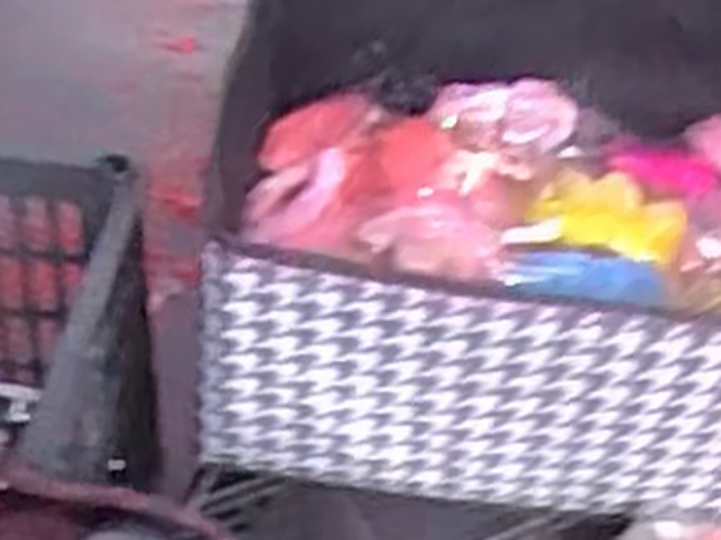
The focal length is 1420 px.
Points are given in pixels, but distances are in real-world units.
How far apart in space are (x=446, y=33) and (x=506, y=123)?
8.8 cm

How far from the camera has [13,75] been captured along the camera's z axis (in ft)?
5.11

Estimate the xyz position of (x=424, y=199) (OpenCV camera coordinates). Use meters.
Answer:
(0.037, -0.041, 0.829)

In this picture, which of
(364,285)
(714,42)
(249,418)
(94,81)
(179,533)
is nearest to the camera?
(179,533)

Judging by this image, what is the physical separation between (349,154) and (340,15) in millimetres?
115

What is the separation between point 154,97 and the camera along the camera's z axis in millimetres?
1477

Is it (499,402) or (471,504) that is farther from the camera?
(471,504)

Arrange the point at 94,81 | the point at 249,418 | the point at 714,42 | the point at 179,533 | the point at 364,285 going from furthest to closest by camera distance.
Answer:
the point at 94,81 > the point at 714,42 > the point at 249,418 > the point at 364,285 > the point at 179,533

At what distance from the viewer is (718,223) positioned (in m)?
0.85

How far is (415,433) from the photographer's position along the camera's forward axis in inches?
28.67

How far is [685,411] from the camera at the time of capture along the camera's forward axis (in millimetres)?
688

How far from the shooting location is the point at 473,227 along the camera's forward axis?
814 mm

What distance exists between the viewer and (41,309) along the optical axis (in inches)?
37.25

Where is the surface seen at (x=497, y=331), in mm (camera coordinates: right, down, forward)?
(63, 28, 655)

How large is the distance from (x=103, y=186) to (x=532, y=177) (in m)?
0.26

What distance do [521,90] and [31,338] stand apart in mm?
367

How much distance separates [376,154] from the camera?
0.86 meters

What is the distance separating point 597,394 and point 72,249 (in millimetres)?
384

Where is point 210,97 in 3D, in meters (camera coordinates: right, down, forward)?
(-0.149, -0.171, 1.407)

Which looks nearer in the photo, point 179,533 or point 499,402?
point 179,533

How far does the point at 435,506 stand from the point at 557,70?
305 millimetres

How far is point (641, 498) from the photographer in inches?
29.74
